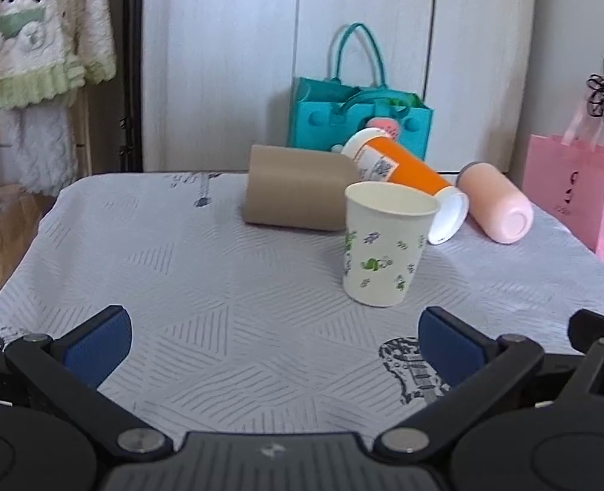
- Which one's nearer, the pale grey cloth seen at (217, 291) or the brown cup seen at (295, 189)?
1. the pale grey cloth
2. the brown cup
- 1.
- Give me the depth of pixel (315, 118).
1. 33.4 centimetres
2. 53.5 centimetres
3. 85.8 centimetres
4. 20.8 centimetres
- 3.
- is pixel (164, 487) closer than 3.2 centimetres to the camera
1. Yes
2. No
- 2.
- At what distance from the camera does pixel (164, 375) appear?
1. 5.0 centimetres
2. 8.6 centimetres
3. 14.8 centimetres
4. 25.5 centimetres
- 4.
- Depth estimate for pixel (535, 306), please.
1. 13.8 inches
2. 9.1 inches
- 1.
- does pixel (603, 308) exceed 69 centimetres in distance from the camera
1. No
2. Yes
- 1.
